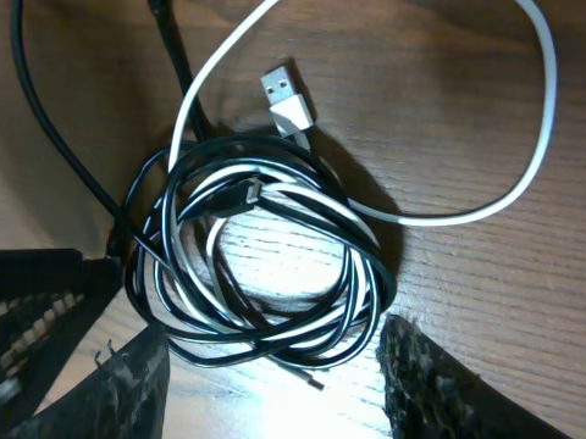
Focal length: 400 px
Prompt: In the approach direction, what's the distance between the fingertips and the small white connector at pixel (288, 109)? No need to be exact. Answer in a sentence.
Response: The small white connector at pixel (288, 109) lies ahead of the gripper tips, along the gripper axis, by 9 cm.

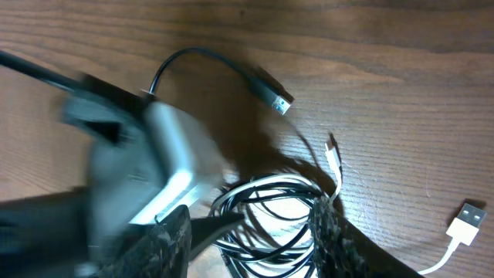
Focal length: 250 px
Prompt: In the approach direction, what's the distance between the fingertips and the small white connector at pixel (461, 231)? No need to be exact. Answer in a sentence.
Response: The small white connector at pixel (461, 231) lies ahead of the gripper tips, along the gripper axis, by 6 cm.

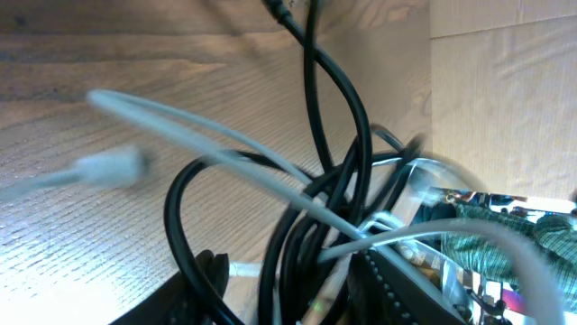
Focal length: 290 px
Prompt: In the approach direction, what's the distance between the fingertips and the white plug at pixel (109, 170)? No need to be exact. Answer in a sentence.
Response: The white plug at pixel (109, 170) lies ahead of the gripper tips, along the gripper axis, by 8 cm.

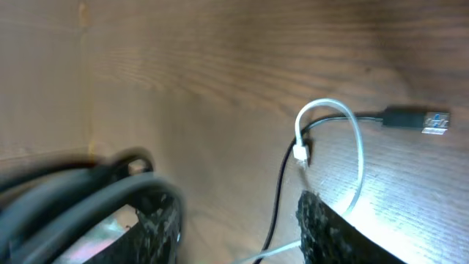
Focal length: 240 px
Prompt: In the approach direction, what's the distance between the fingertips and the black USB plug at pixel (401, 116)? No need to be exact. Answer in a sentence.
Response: The black USB plug at pixel (401, 116) lies ahead of the gripper tips, along the gripper axis, by 10 cm.

